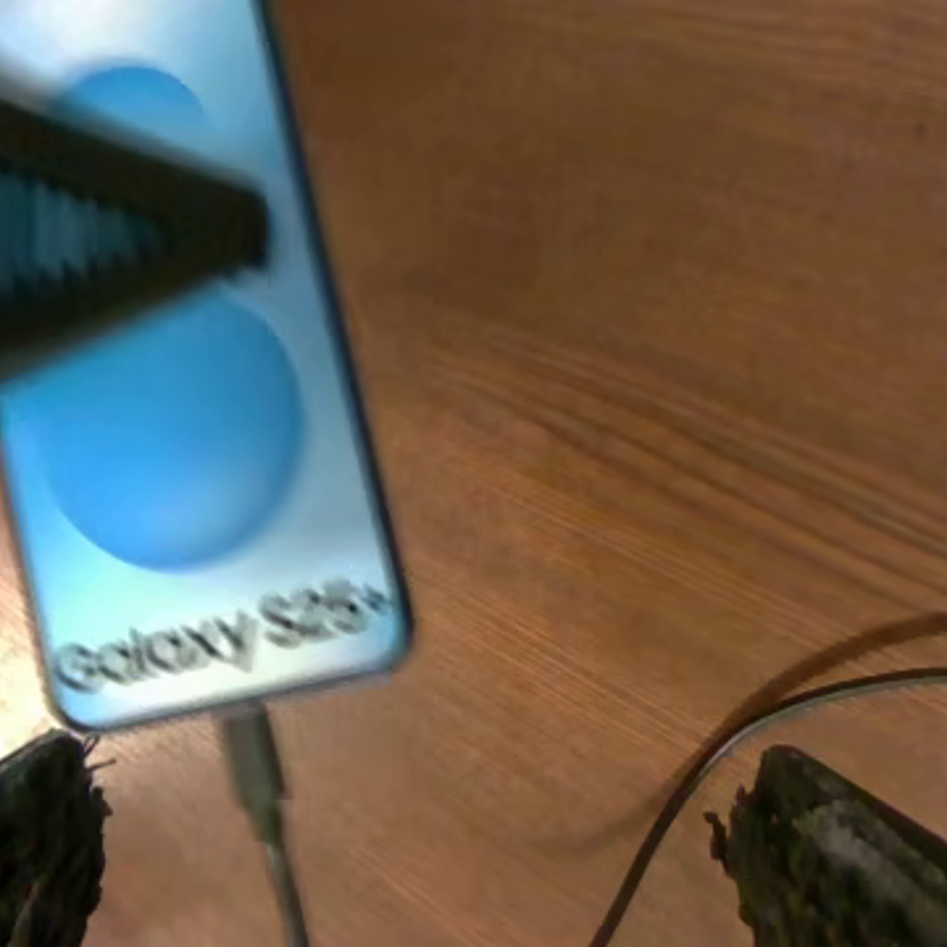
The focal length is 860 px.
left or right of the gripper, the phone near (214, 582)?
left

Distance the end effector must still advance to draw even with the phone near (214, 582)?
0.064 m

